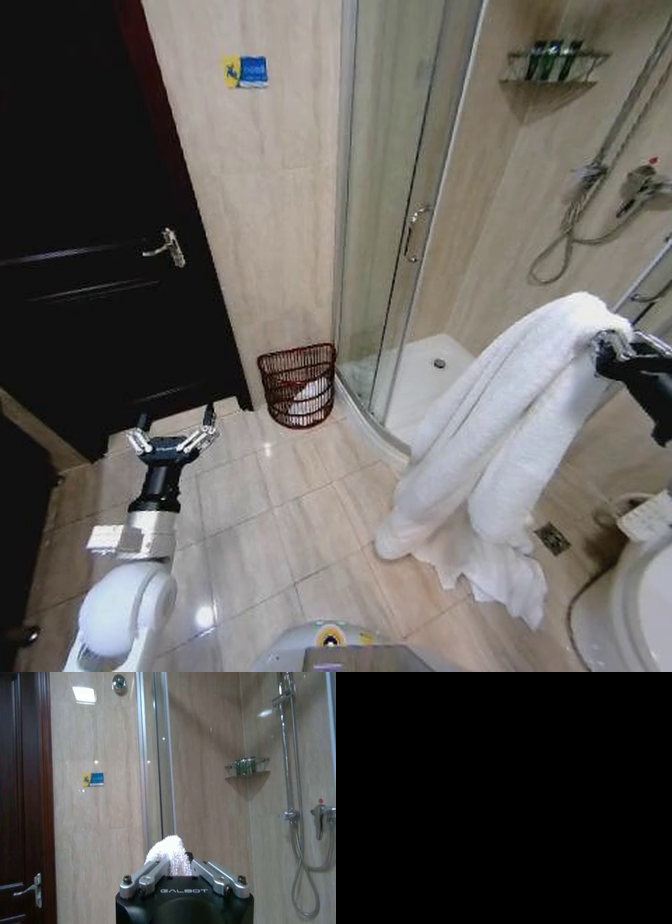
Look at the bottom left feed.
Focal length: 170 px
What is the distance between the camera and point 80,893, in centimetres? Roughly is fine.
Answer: 100 cm
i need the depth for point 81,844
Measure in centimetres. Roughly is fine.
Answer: 102 cm
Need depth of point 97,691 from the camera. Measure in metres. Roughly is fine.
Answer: 1.10 m
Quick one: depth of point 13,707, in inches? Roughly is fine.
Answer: 41 in
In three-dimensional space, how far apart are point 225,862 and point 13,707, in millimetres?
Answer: 1599 mm
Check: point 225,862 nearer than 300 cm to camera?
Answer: yes
